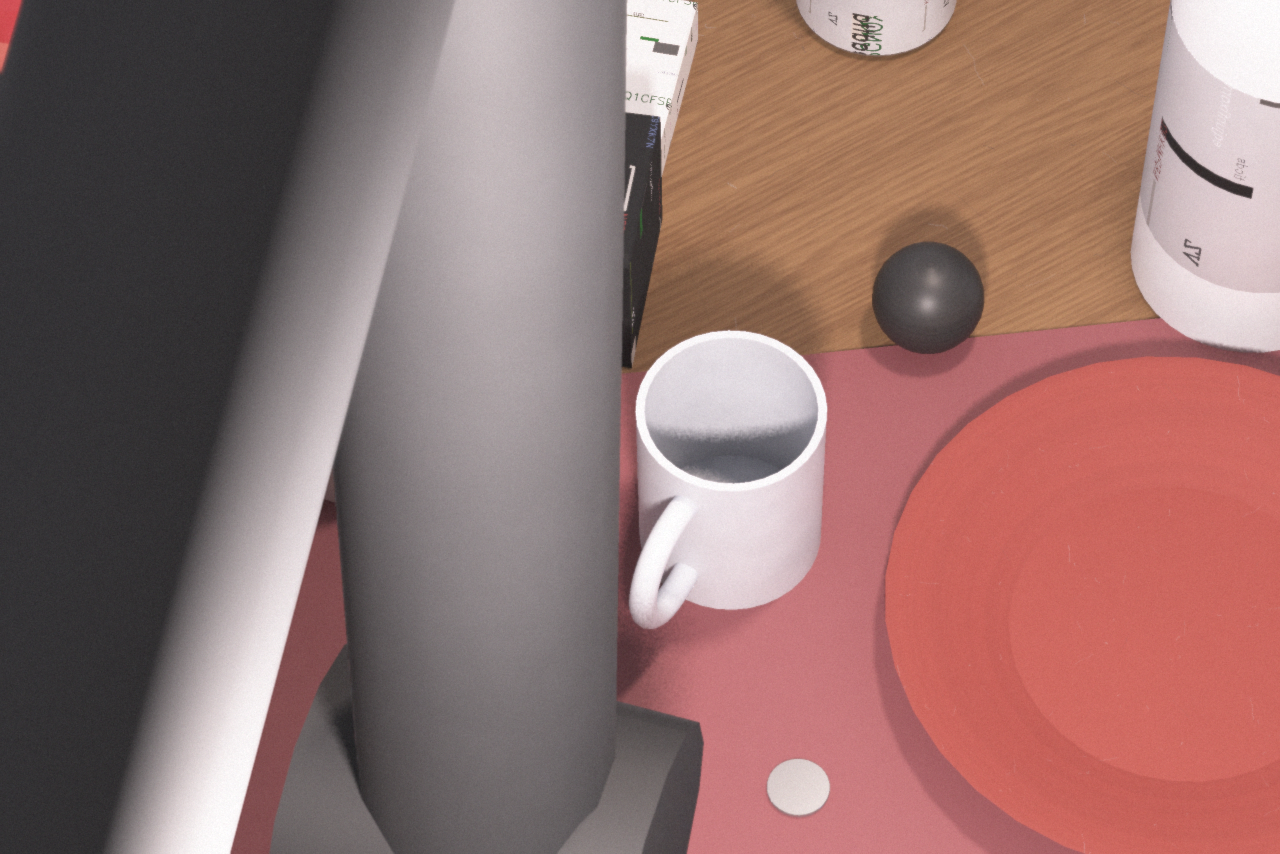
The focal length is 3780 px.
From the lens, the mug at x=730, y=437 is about 141 cm away.
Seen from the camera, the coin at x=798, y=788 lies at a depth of 135 cm.
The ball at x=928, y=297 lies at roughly 142 cm from the camera.
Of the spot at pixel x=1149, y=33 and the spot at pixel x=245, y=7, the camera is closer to the spot at pixel x=245, y=7.
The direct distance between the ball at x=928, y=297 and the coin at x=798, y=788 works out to 20 cm.
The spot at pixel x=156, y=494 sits 65 cm from the camera.
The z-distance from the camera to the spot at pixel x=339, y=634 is 139 cm.
